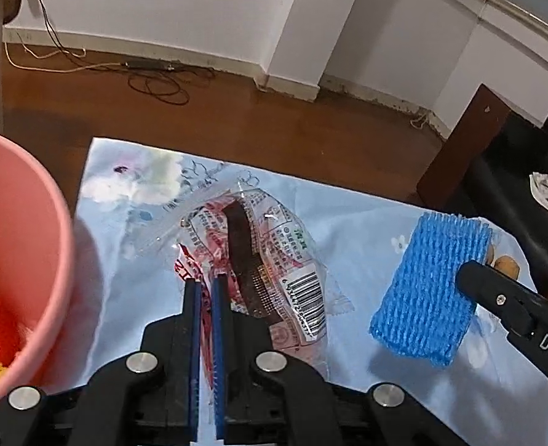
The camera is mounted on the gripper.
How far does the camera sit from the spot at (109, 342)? 182mm
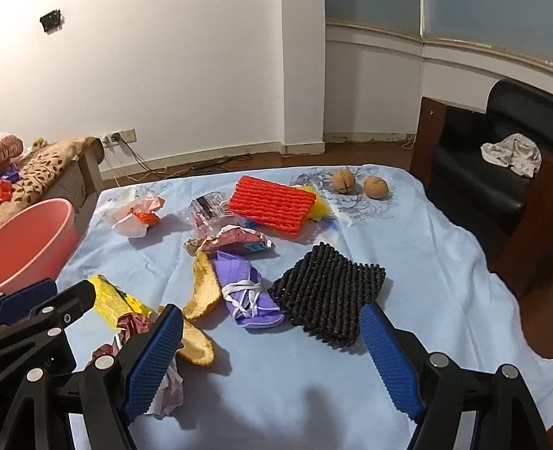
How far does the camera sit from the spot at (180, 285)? 262mm
